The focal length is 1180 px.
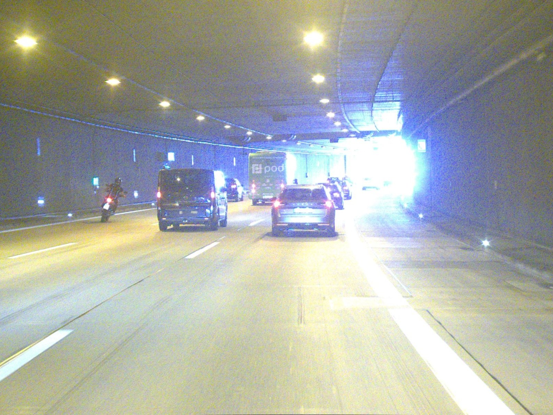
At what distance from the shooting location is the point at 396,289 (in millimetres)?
16973

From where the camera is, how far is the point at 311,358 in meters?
10.4

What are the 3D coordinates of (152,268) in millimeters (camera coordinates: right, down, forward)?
(-2184, 1065, 20953)

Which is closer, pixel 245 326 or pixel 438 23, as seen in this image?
pixel 245 326

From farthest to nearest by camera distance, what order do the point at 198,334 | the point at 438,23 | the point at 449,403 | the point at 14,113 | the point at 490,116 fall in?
the point at 14,113
the point at 490,116
the point at 438,23
the point at 198,334
the point at 449,403

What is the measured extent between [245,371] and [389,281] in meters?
9.03

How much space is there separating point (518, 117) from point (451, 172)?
19792 millimetres

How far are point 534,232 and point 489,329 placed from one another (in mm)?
15118

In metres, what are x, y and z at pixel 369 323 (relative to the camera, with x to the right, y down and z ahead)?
(1.01, 1.26, 12.88)

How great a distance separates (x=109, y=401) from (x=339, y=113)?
53.6m

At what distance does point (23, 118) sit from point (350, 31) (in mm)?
19984

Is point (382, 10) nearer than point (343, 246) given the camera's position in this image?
Yes

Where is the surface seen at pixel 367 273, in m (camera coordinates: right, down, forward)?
(1.54, 1.10, 19.91)

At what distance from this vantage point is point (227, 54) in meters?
33.2

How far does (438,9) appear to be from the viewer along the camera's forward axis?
25.2 m

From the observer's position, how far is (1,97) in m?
41.2

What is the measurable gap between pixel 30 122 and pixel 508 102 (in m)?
21.2

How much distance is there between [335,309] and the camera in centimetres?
1432

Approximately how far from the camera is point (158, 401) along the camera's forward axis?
27.2ft

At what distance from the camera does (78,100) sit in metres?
48.5

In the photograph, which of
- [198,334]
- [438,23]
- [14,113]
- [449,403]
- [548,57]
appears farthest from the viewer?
[14,113]

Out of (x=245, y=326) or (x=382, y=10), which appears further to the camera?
(x=382, y=10)

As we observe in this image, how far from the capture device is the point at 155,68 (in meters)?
36.2
